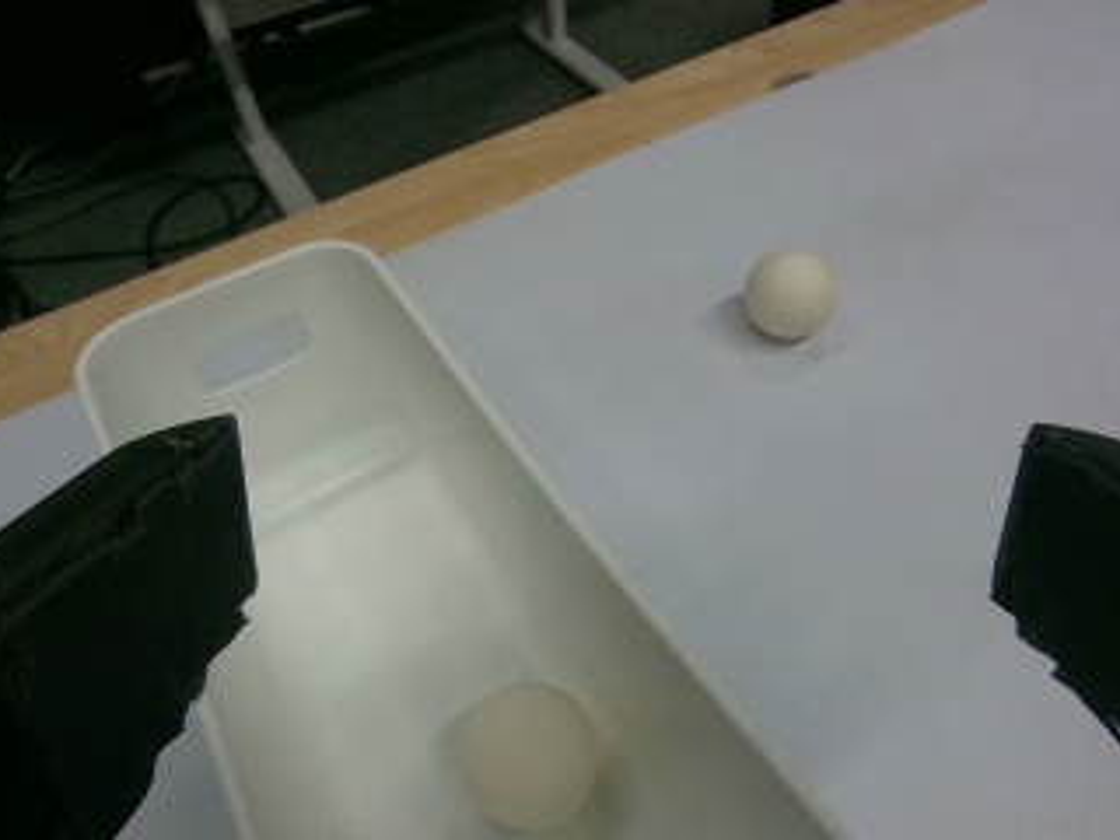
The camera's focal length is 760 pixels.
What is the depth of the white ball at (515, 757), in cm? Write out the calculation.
Physical size ≈ 3.7 cm
Endpoints: (467, 757), (596, 757)
Size in pixels = 596 − 467 = 129 px
Distance = focal length × physical size / size in pixels = 760 × 3.7 / 129 = 21.8 cm
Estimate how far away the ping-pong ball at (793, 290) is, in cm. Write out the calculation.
Physical size ≈ 3.8 cm
Endpoints: (757, 327), (822, 262)
Size in pixels = √((822 − 757)² + (327 − 262)²) = 92 px
Distance = focal length × physical size / size in pixels = 760 × 3.8 / 92 = 31.4 cm
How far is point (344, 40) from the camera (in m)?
1.95
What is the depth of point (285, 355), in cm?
35.3
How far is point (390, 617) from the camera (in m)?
0.27
